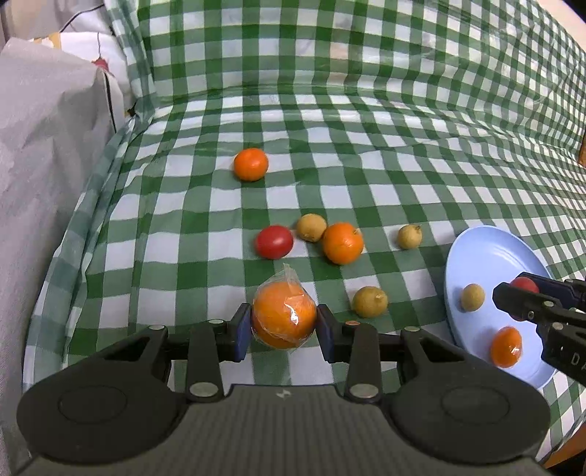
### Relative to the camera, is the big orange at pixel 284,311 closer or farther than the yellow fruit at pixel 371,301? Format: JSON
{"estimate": "closer"}

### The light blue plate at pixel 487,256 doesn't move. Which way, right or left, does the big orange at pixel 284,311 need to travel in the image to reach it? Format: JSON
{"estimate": "right"}

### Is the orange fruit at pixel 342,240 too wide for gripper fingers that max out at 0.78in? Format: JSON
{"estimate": true}

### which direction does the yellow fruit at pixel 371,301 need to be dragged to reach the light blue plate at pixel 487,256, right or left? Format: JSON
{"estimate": "right"}

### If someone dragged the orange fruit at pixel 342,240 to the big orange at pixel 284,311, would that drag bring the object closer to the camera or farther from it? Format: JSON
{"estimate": "closer"}

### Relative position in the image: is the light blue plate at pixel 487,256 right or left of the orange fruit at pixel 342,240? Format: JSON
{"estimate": "right"}

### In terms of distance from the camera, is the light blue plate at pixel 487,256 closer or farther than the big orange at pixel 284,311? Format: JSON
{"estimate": "farther"}

